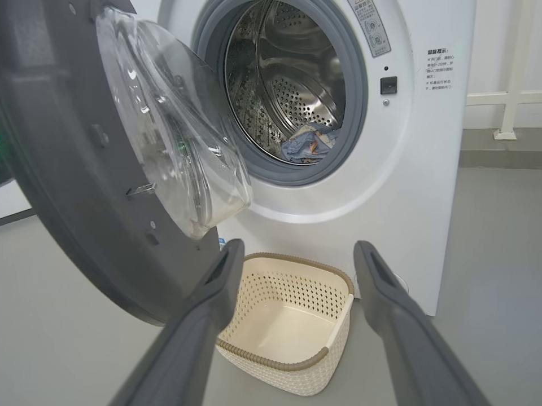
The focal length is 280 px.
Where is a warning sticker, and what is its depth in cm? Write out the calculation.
Pixel: (440, 61)
Edges: (438, 89), (440, 48)
Span in the image = √((440 - 438)² + (89 - 48)²) = 41 px
Actual span ≈ 4.4 cm
Depth = focal length · actual span / span in the image = 280 · 4.4 / 41 = 30.0 cm
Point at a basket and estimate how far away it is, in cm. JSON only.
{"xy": [282, 340], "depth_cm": 56.8}
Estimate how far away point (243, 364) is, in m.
0.439
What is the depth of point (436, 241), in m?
0.430
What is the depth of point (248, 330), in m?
0.601
